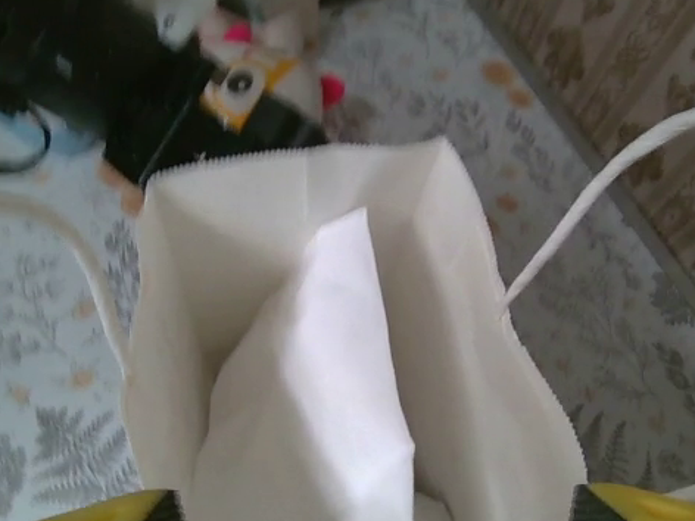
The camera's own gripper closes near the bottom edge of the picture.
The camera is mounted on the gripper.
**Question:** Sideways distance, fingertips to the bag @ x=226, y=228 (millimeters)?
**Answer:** Left: 59mm

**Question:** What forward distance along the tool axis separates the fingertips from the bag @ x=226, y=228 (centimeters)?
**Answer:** 15.0cm

